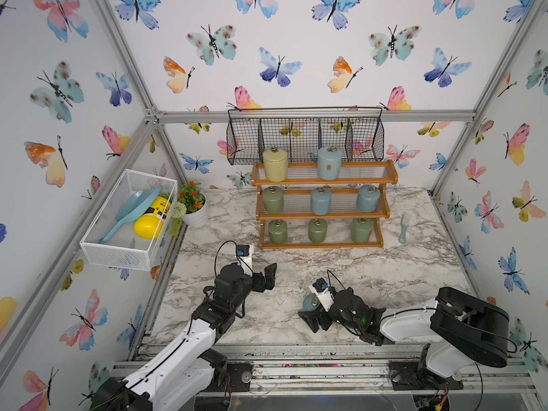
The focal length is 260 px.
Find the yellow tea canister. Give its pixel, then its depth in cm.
(276, 159), 81.1 cm
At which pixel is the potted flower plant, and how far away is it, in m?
(191, 208), 1.033 m
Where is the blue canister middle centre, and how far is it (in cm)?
(321, 197), 91.4 cm
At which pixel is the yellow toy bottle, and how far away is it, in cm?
(150, 224), 71.0 cm
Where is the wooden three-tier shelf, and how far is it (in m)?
(308, 204), 0.938 m
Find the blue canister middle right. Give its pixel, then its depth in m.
(367, 197), 0.916 m
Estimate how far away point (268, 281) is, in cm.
74.8
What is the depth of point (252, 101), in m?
0.94
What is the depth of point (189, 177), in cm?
119.2
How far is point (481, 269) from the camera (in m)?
1.00
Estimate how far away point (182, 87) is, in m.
0.89
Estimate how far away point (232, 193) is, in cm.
123.7
